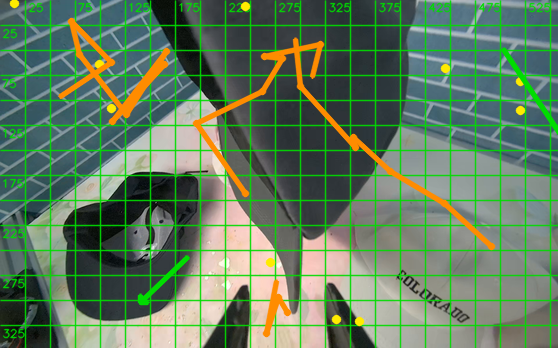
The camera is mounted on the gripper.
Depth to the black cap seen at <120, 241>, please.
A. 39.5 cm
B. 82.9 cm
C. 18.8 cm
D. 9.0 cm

A

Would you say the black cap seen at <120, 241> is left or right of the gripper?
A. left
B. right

A

